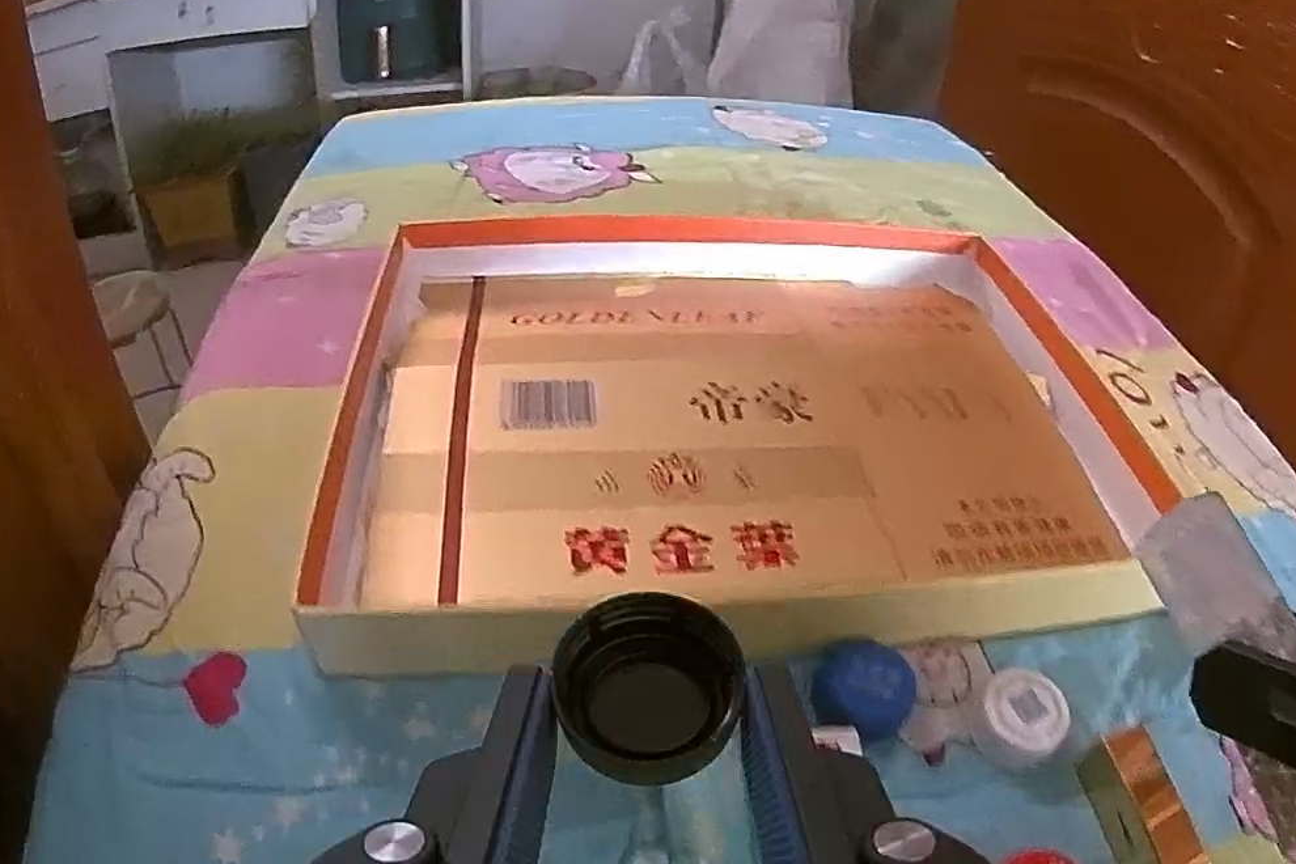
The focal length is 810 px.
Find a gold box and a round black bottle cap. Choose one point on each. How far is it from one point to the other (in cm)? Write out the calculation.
Gold box: at (1157, 808), depth ≈ 18.1 cm
Round black bottle cap: at (648, 718), depth ≈ 12.3 cm
Offset across the image ≈ 15.3 cm
Depth offset = 18.1 - 12.3 = 5.8 cm
Straight-line distance = sqrt(offset across the image^2 + depth offset^2) = sqrt(15.3^2 + 5.8^2) = 16.4 cm
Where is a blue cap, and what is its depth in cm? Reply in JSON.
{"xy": [863, 685], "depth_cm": 21.6}
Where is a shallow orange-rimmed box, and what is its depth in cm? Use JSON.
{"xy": [1078, 365], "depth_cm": 31.6}
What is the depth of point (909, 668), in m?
0.223
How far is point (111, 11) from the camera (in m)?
1.196
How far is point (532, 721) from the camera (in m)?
0.106
